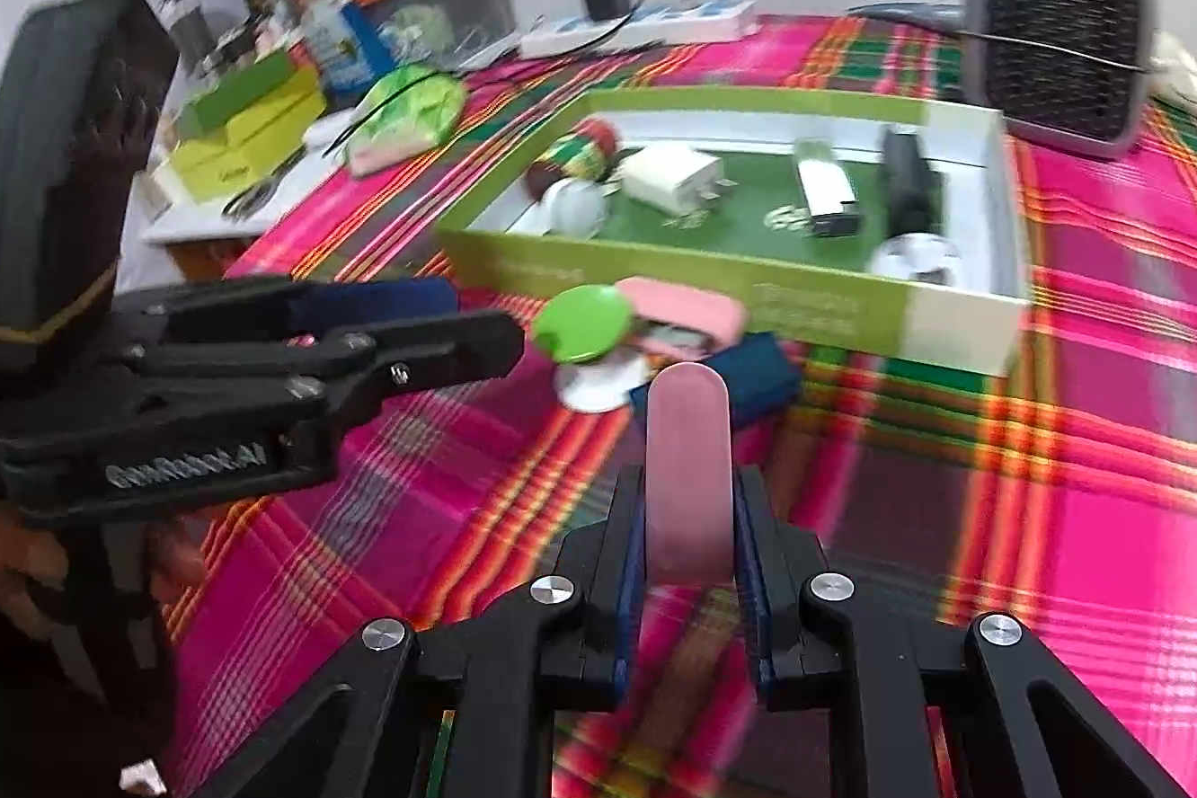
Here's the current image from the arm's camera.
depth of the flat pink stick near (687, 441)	11.3 cm
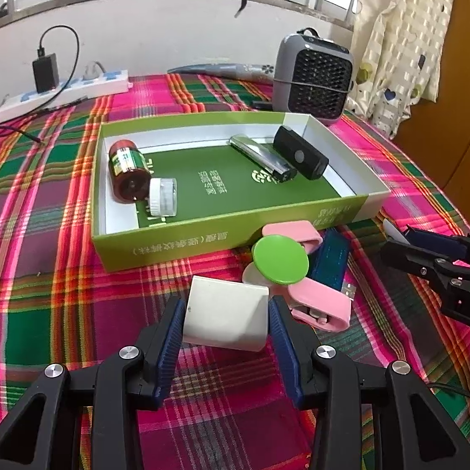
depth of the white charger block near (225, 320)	11.5 cm
